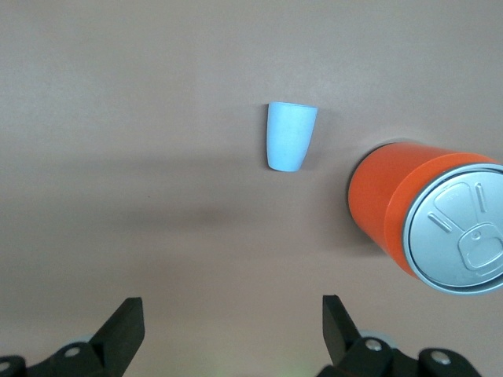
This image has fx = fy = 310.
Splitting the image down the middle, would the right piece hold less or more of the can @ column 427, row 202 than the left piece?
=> more
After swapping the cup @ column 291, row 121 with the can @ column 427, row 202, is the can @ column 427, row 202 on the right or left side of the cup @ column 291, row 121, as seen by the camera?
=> left
